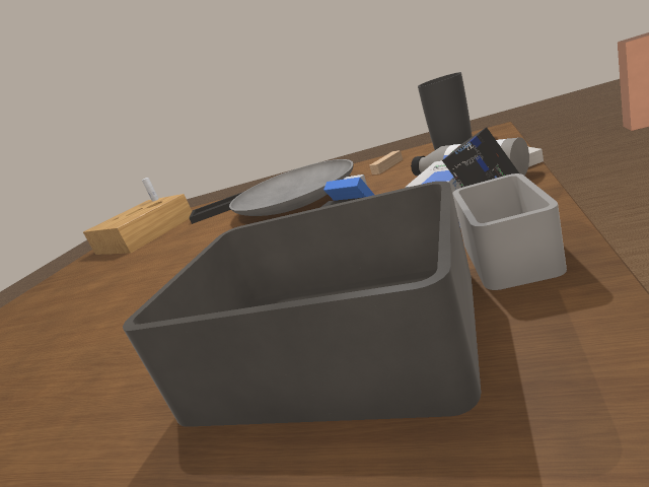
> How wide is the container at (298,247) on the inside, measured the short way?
16.3 cm
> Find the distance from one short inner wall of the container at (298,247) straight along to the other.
21.7 cm
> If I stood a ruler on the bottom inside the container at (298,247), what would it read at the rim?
8.2 cm
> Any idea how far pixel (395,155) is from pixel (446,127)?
10.8 cm
